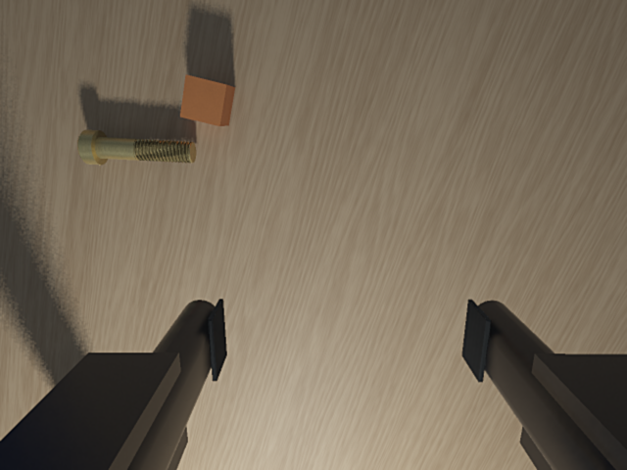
- Is the bolt at pixel (131, 149) further back in the scene than the spot at (215, 258)? Answer yes or no.
- no
- How far away from the viewer does the block at pixel (207, 101) sit? Use millimeters. Tell me briefly.
- About 264 millimeters.
- From where this photo was taken, how far away is the spot at (286, 130)? Use millimeters. Tell me briefly.
- 295 millimeters, roughly.
- What is the true 3D distance from the block at pixel (207, 101) to the bolt at pixel (131, 149)? Use millimeters. Tell me briefly.
- Around 67 millimeters, point to point.
- What is the distance between the camera and the spot at (577, 180)? Use millimeters. Tell me briefly.
- Depth: 301 millimeters.
- What is the distance between the camera and the spot at (173, 36)? Use millimeters. Tell me briefly.
- About 278 millimeters.
- Is the spot at (155, 305) or is the spot at (477, 70) the farther one from the camera? Tell me briefly.
- That would be the spot at (155, 305).
